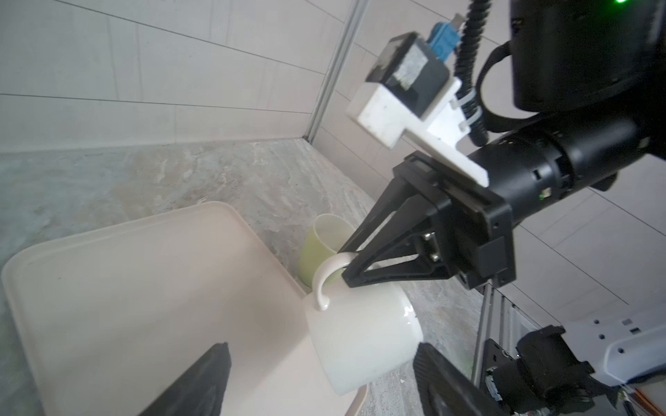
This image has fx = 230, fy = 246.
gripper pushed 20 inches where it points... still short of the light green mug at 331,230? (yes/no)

No

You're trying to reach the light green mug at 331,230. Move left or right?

It's right for the light green mug at 331,230.

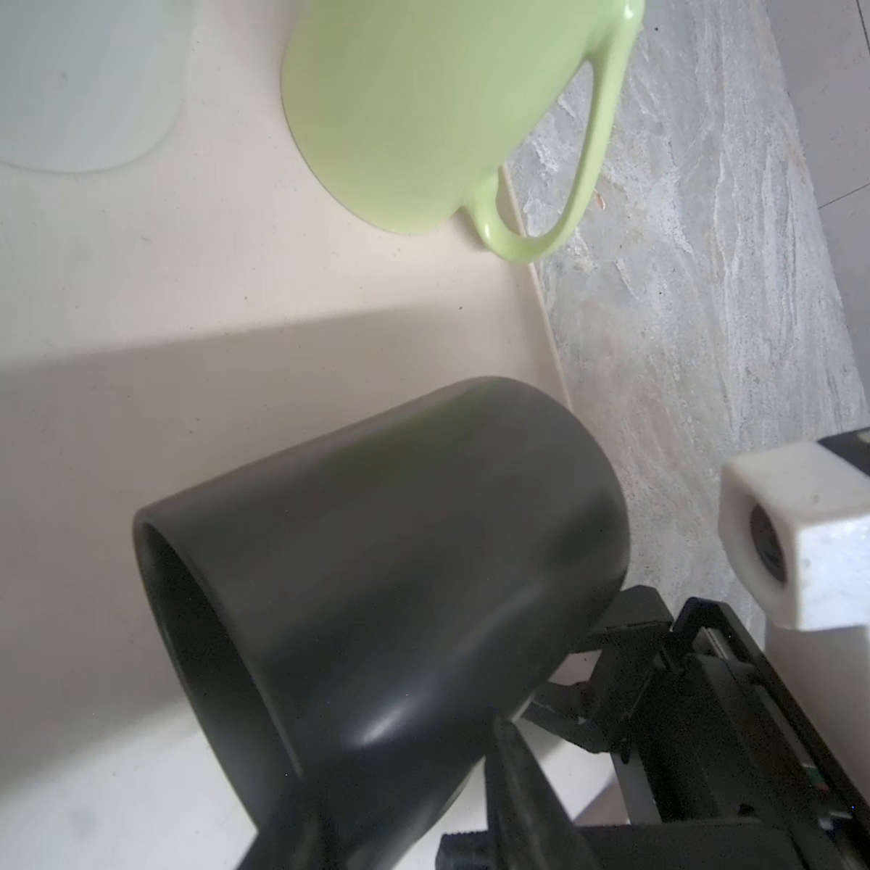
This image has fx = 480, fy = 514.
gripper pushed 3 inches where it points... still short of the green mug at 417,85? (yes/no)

Yes

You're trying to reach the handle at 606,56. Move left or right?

It's right for the handle at 606,56.

